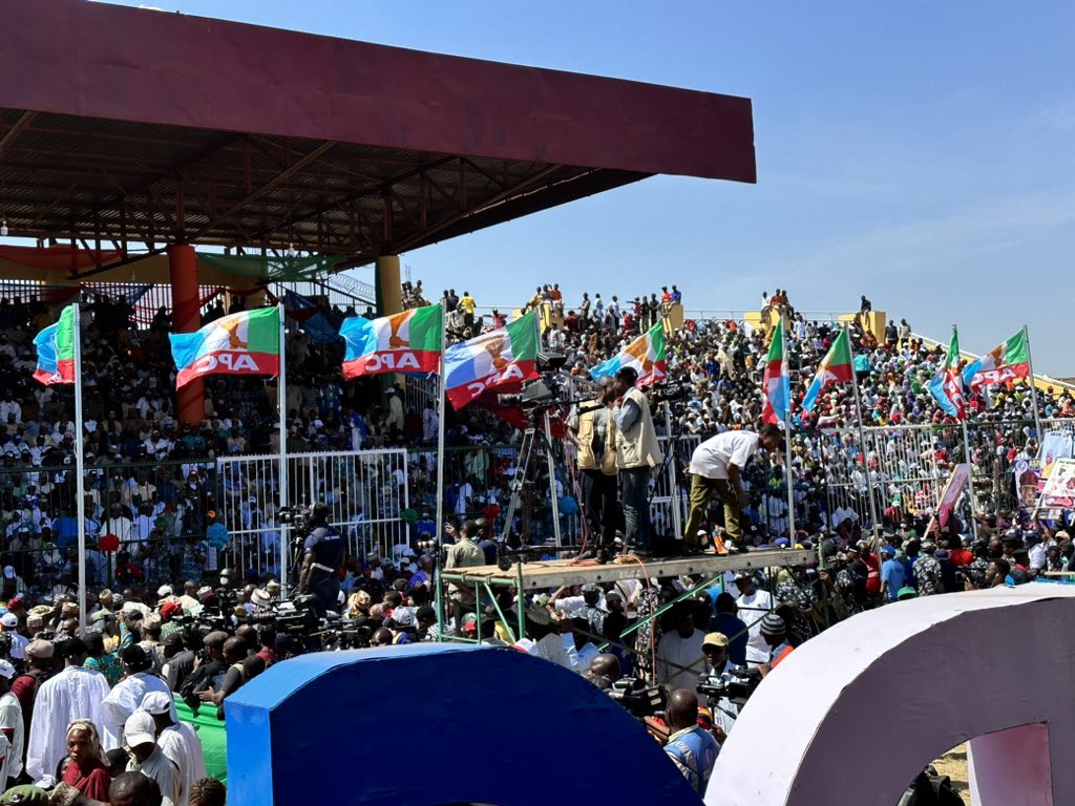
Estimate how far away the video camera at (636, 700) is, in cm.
606.2
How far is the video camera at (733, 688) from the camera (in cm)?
602.3
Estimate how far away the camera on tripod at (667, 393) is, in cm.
997.7
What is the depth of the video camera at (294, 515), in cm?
1218.4
